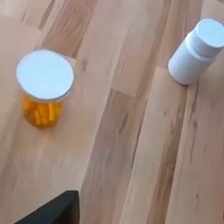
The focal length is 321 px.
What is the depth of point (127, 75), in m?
0.357
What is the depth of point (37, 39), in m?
0.339
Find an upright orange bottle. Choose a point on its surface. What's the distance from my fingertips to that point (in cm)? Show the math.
Where the fingertips would meet: at (157, 211), depth ≈ 11.0 cm
Upright orange bottle: at (44, 85), depth ≈ 25.2 cm
Forward = object depth - fingertip depth = 25.2 - 11.0 = 14.2 cm
Right of the fingertips ≈ -7.5 cm
Down from the fingertips ≈ -7.4 cm
Distance = sqrt(forward^2 + right^2 + down^2) = sqrt(14.2^2 + (-7.5)^2 + (-7.4)^2) = 17.7 cm
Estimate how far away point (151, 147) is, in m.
0.335
